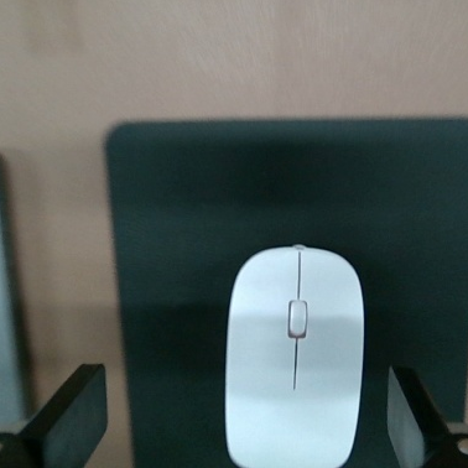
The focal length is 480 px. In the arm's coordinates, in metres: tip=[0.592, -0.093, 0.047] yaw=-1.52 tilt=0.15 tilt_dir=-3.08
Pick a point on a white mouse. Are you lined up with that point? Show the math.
White mouse: at (296, 358)
Going straight down, the gripper lands at: (254, 312)
Offset right in the picture ≈ 0.018 m
Offset up in the picture ≈ -0.022 m
Picture right, in the arm's axes = (cos(yaw), sin(yaw)) = (cos(-1.52), sin(-1.52)) = (0.051, -0.999)
Picture up, in the arm's axes = (-sin(yaw), cos(yaw)) = (0.999, 0.051)
Move = offset right × picture right + offset up × picture up = 0.018 × (0.051, -0.999) + (-0.022) × (0.999, 0.051) = (-0.021, -0.019) m
Goal = tip + move = (0.592, -0.093) + (-0.021, -0.019) = (0.571, -0.112) m
Length of the move = √((-0.021)² + (-0.019)²) = 0.028 m
Lined up (within 0.02 m)? 0.028 ≥ 0.02, so no
